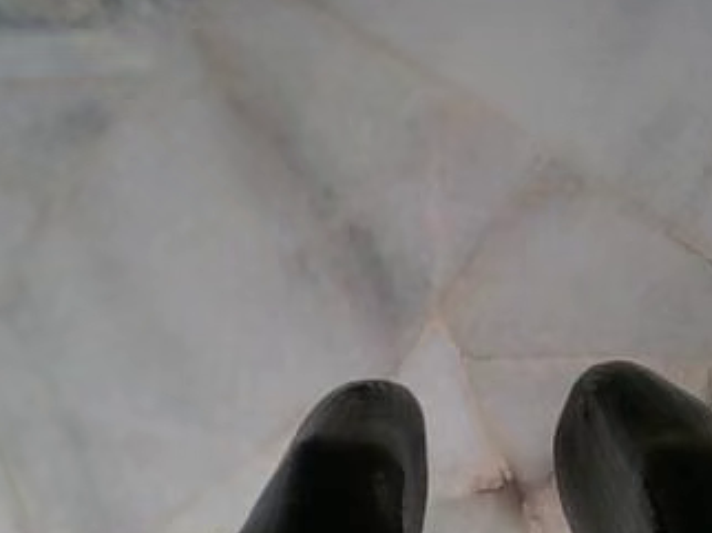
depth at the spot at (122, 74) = 31.3 inches
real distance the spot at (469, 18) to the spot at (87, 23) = 12.8 inches
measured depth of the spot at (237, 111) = 30.0 inches
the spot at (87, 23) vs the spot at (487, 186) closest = the spot at (487, 186)
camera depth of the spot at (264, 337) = 28.8 inches
